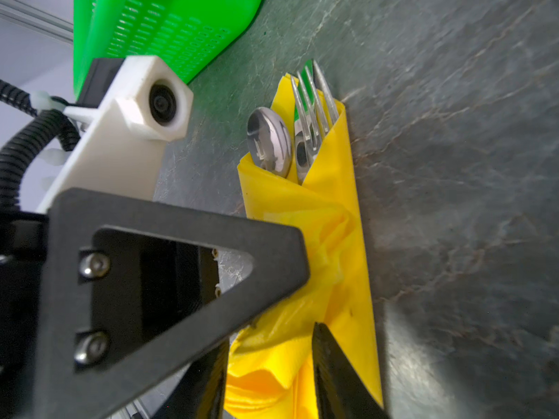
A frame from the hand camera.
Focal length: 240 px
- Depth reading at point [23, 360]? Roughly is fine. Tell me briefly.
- It's roughly 65 millimeters from the lens.
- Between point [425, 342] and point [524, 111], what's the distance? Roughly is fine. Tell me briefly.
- It comes to 87 millimeters.
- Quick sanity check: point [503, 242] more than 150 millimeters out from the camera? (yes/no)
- no
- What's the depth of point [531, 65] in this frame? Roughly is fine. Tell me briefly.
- Roughly 79 millimeters from the viewpoint.
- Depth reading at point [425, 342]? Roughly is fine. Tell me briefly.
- 101 millimeters from the camera.
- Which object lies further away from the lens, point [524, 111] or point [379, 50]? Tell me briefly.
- That would be point [379, 50].
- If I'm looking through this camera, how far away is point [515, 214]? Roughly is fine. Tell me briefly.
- Somewhere near 82 millimeters.
